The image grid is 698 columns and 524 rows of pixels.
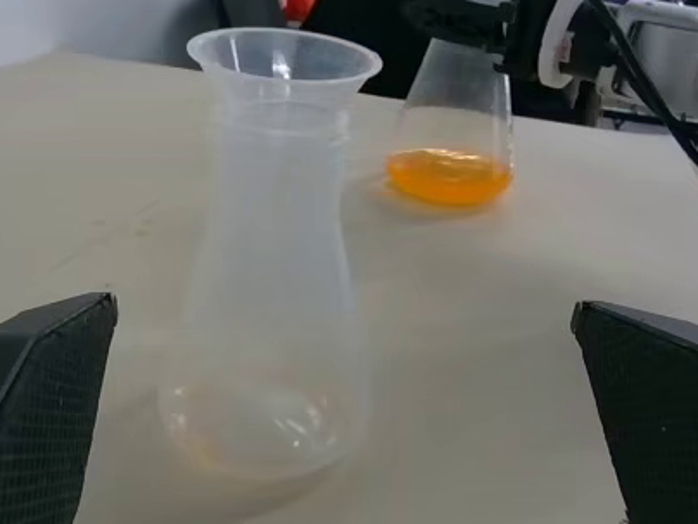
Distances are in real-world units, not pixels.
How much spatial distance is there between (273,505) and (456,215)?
0.28 metres

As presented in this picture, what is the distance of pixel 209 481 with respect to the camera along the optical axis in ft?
0.77

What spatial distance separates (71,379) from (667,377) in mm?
70

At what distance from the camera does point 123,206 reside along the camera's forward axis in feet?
1.47

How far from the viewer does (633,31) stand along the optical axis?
377 mm

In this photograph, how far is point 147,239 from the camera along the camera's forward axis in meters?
0.41

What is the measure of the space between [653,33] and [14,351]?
0.39 meters

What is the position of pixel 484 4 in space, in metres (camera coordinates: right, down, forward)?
(0.079, -0.151, 0.407)

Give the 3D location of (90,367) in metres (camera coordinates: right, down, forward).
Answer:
(-0.034, 0.014, 0.087)

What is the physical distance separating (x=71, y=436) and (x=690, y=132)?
37.5cm

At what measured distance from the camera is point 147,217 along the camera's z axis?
436 millimetres

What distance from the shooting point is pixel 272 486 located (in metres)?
0.24

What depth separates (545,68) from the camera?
15.48 inches

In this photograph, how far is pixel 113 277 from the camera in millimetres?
363

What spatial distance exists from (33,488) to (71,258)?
338mm

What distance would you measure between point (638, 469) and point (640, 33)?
1.139 feet

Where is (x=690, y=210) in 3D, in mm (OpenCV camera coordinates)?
(256, -39, 530)

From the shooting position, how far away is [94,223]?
420mm
